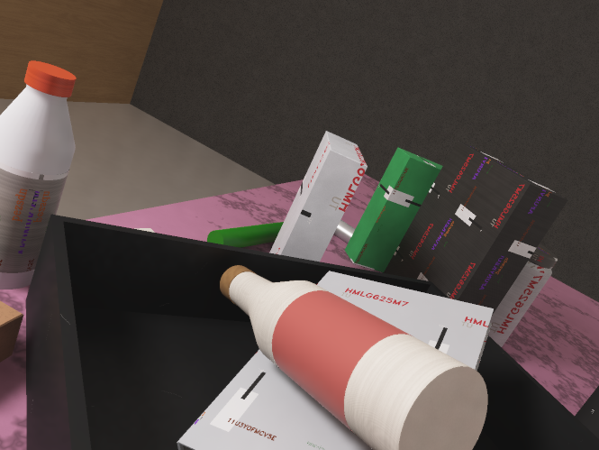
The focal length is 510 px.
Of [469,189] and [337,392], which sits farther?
[469,189]

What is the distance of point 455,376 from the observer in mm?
238

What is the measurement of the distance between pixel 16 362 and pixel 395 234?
0.52 metres

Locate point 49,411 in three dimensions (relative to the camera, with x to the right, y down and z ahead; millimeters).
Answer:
(-122, 91, 252)

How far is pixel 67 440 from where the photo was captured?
0.22m

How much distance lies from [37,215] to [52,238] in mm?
47

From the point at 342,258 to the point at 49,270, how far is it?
0.48m

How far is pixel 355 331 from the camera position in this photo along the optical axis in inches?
10.88

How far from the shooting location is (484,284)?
1.909 ft

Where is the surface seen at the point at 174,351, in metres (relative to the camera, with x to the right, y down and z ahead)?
(-0.098, 0.099, 0.402)

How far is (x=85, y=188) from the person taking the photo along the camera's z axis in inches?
100.18

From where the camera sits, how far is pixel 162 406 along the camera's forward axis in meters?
0.35

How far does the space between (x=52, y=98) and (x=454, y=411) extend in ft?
1.04

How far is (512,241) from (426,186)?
0.18 meters

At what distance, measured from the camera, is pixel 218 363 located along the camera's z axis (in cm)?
41.1

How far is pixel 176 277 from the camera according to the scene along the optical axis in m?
0.42

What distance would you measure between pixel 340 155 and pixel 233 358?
8.17 inches

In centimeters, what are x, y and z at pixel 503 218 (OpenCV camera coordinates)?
(22.2, -0.7, 55.4)

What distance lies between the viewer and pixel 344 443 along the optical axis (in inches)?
11.71
